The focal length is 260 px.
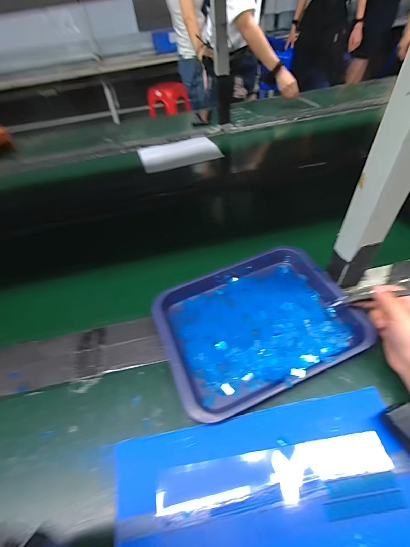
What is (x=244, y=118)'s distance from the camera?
1141 mm

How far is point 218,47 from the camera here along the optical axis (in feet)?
2.856

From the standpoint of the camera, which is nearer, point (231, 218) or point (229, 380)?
point (229, 380)

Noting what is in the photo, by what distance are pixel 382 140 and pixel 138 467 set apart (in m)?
0.454

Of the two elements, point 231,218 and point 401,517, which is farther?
point 231,218

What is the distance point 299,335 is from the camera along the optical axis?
0.392m

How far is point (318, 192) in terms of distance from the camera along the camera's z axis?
1.396 meters

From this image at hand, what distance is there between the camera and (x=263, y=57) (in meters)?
1.131

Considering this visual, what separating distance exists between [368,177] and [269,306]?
223 mm

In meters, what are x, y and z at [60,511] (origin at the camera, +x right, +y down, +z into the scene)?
(-0.166, 0.272, 0.301)

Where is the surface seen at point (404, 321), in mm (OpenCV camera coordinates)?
(249, 60, 329)

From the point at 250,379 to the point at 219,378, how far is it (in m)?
0.043

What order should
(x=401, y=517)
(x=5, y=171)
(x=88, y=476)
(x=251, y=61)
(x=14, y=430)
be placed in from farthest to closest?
(x=251, y=61), (x=5, y=171), (x=14, y=430), (x=88, y=476), (x=401, y=517)

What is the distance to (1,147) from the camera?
3.493 ft

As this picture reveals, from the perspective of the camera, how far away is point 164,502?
0.282 metres

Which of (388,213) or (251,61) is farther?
(251,61)

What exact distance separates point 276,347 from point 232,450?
146 millimetres

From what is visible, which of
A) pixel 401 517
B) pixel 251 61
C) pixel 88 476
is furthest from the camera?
pixel 251 61

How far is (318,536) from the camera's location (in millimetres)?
262

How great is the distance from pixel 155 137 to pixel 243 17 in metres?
0.614

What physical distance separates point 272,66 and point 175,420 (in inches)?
54.55

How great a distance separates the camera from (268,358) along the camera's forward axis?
380 mm

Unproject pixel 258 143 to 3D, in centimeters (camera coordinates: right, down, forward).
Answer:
(26.9, -64.8, 131.4)
